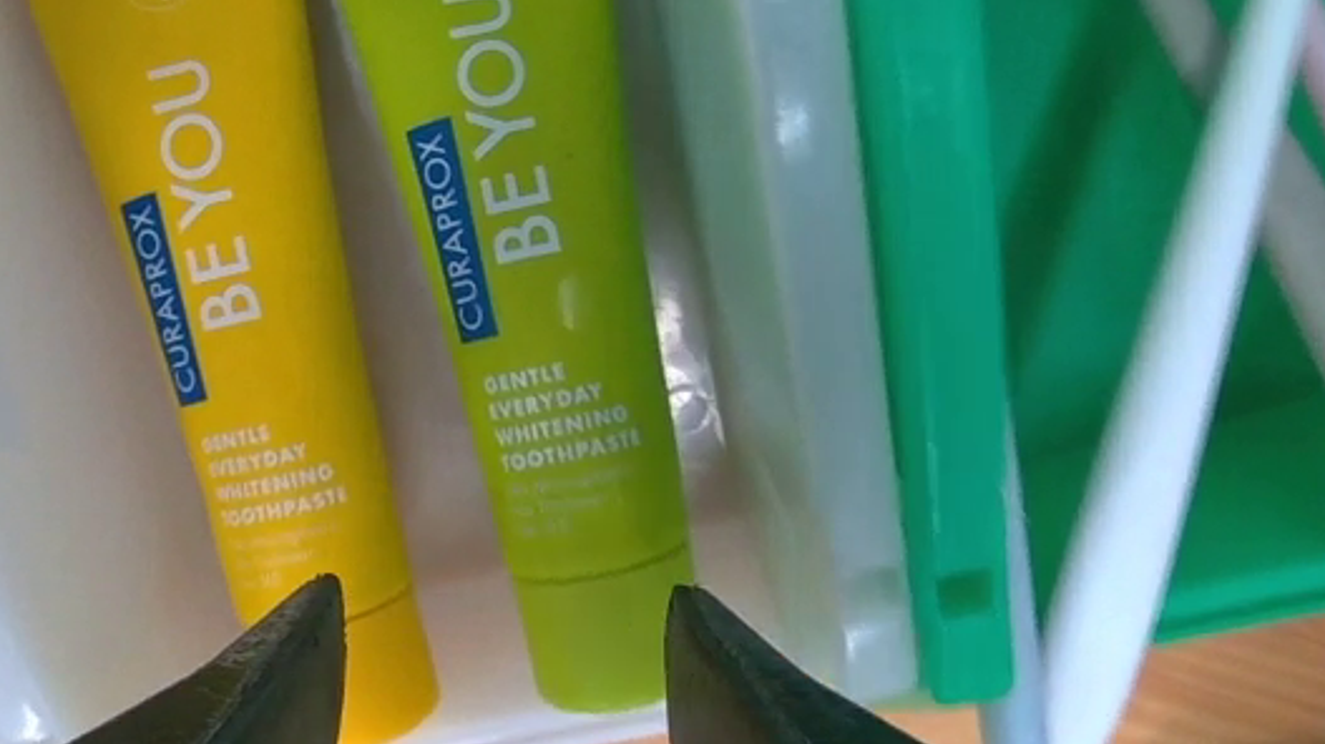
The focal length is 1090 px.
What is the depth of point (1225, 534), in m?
0.177
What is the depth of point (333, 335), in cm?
16.7
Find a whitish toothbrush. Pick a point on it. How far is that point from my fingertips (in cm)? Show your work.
Where the fingertips would meet: at (502, 610), depth ≈ 14.9 cm
Whitish toothbrush: at (1117, 561), depth ≈ 16.2 cm
Ahead = object depth - fingertip depth = 16.2 - 14.9 = 1.3 cm
Right of the fingertips ≈ 9.2 cm
Down from the fingertips ≈ -0.6 cm
Total distance = √(ahead² + right² + down²) = √(1.3² + 9.2² + (-0.6)²) = 9.3 cm
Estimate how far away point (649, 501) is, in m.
0.162
